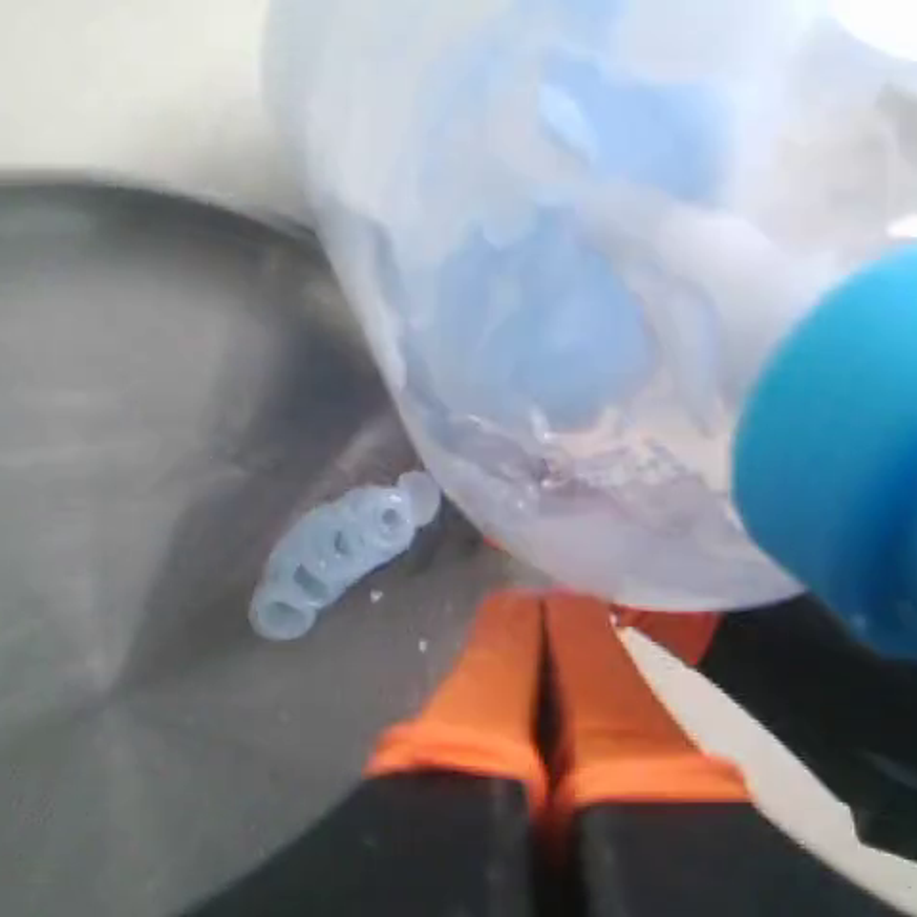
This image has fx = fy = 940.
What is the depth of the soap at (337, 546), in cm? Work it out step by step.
True size ≈ 2.4 cm
Edge pixels: (308, 512), (362, 576)
Size in the image = √((362 - 308)² + (576 - 512)²) = 84 px
Distance from the camera = focal length × true size / size in the image = 940 × 2.4 / 84 = 26.9 cm
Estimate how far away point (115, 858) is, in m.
0.246
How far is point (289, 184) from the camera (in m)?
0.261
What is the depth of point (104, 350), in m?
0.245
